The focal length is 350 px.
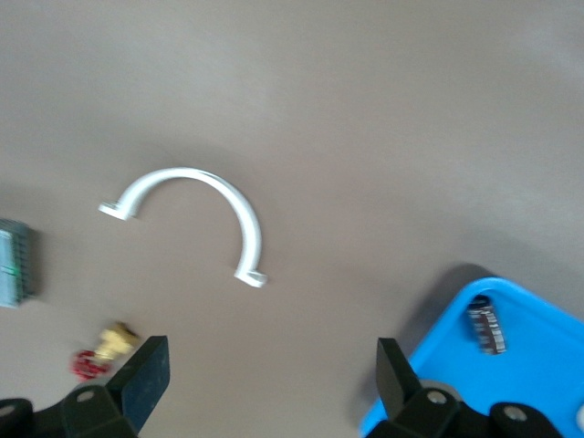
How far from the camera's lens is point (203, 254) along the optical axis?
424mm

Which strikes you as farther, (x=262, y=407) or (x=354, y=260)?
(x=262, y=407)

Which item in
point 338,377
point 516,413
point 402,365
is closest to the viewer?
point 516,413

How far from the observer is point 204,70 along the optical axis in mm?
376

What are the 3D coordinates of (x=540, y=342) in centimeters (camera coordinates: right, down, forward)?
(28.7, 14.0, 40.9)

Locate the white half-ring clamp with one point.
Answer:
(242,211)

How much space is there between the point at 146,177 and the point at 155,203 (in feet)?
0.129

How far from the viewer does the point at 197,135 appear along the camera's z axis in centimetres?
39.2

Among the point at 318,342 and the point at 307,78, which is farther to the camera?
the point at 318,342

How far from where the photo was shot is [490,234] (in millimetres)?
387

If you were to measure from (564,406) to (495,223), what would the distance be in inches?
9.75

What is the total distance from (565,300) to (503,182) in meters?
0.157

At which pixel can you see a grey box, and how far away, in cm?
[17, 265], 42.2 cm

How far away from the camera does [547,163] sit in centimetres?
36.6

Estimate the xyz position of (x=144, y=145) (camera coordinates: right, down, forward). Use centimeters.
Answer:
(-17.1, -8.8, 40.1)

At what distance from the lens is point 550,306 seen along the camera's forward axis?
1.210 feet

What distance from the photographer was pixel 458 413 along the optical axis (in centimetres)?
9.9

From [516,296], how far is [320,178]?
242 mm

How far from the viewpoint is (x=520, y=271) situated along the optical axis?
0.394 m
